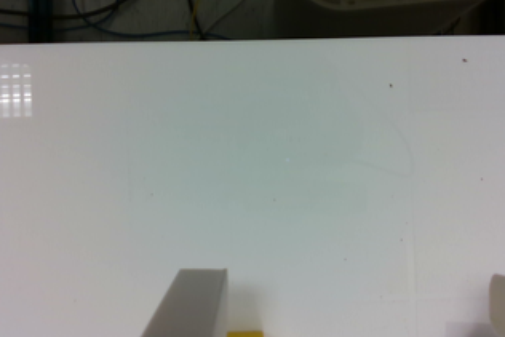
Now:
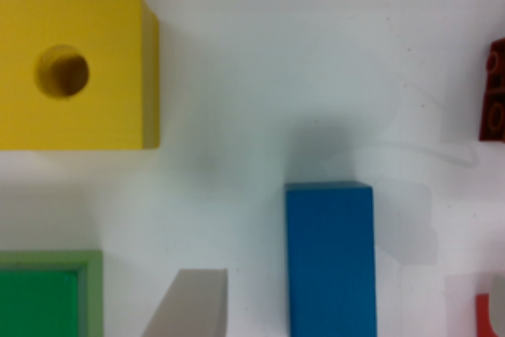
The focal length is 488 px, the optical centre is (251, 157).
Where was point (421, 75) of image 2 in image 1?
out of view
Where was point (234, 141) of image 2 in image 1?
out of view
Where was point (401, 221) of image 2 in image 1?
out of view
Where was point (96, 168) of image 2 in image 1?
out of view
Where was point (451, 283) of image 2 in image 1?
out of view
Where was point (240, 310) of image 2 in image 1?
out of view
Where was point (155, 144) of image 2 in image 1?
out of view
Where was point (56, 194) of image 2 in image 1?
out of view
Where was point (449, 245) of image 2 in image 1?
out of view
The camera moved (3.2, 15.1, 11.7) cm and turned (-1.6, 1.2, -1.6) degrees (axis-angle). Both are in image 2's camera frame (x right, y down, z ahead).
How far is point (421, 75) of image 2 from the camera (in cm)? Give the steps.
Same point in image 1: out of view, so can't triangulate
Depth by eye ≈ 18.8 cm
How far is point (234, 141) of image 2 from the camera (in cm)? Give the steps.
Same point in image 1: out of view, so can't triangulate
Depth by eye ≈ 18.8 cm
